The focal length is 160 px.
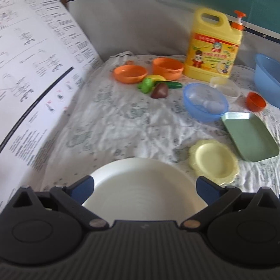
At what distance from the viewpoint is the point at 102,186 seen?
227 mm

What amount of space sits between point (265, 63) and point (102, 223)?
0.736 m

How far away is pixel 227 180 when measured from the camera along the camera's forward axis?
232 mm

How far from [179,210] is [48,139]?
29.3 cm

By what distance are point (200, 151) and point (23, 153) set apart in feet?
1.121

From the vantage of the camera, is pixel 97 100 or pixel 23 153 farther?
pixel 97 100

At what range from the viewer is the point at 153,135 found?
30.0cm

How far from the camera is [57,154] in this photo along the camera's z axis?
26.8 cm

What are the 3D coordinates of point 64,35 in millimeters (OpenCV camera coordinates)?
(-259, -350, 411)

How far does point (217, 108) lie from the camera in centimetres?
33.8

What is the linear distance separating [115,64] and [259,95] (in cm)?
46.0

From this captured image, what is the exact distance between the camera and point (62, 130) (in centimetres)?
30.9

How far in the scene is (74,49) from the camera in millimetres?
448

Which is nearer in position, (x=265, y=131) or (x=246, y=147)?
(x=246, y=147)

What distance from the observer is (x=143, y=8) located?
42.6 centimetres

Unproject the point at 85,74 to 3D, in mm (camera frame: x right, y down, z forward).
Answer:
(-179, -212, 474)

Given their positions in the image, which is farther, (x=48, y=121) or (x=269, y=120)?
(x=269, y=120)

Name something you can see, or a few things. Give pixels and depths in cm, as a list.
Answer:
- large white plate (143, 194): 22.2 cm
- large printed paper sheet (13, 86): 25.6 cm
- yellow detergent bottle (214, 50): 36.1 cm
